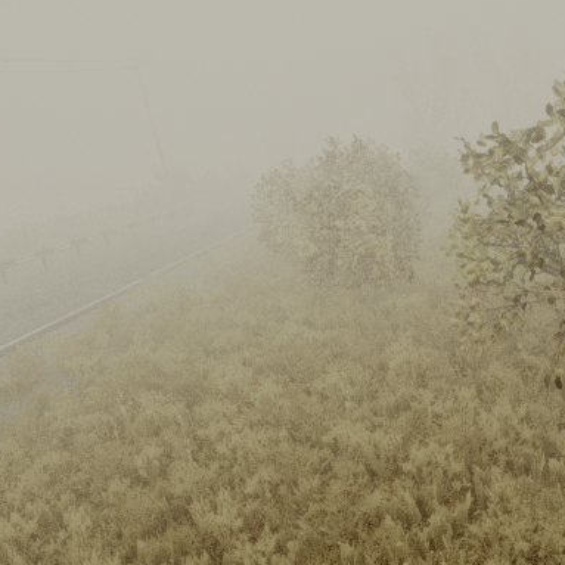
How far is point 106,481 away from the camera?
634cm

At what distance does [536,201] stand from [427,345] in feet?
11.4

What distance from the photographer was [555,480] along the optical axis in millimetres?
4619

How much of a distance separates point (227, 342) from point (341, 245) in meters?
3.47

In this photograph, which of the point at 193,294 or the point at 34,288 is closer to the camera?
the point at 193,294

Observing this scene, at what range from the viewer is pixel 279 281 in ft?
38.8

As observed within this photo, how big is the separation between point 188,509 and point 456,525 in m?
2.94

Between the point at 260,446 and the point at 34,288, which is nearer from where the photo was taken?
the point at 260,446

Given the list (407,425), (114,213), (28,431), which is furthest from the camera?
(114,213)

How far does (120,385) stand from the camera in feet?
26.8

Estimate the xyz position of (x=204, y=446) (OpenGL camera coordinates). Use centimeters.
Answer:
(-103, -225, -684)

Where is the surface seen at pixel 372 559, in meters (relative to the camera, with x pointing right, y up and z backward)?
(0.76, -2.28, -3.94)

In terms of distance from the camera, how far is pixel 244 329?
10.2 metres

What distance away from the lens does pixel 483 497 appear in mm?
4540

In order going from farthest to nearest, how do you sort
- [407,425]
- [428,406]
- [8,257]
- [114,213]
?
[114,213], [8,257], [428,406], [407,425]

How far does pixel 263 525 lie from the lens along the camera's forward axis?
16.9 ft

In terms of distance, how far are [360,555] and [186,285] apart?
38.7 ft

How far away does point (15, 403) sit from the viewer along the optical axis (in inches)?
360

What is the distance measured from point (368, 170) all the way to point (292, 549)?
1189 cm

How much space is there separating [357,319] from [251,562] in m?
4.90

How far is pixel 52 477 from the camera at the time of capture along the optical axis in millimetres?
6576

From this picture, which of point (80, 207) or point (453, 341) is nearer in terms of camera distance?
point (453, 341)

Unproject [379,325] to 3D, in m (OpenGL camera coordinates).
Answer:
(1.88, -0.80, -8.83)
